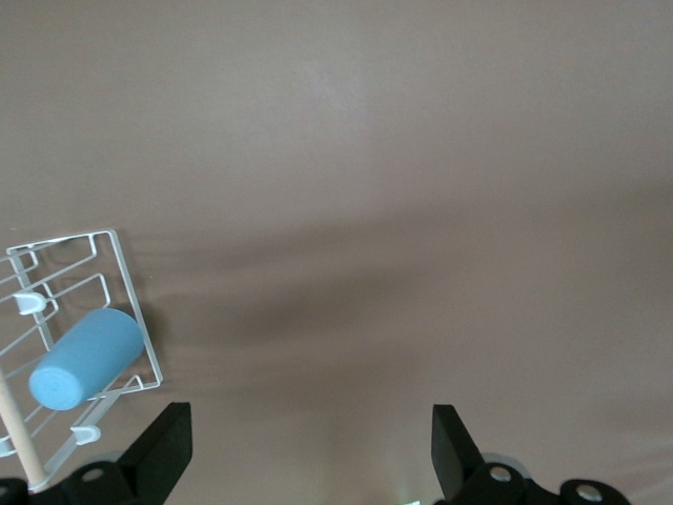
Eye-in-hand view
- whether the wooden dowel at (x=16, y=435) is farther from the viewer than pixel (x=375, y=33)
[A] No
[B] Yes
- [A] No
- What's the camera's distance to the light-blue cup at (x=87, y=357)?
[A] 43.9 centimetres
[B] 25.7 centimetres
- [A] 43.9 centimetres
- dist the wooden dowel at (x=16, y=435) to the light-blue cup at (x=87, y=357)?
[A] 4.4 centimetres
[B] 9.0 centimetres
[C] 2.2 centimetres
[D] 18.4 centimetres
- [B] 9.0 centimetres
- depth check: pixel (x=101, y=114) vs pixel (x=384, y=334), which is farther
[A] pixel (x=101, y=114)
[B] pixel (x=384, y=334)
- [B] pixel (x=384, y=334)
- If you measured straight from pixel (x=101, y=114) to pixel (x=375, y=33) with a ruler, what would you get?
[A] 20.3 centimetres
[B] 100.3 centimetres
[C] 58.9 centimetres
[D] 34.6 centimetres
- [D] 34.6 centimetres
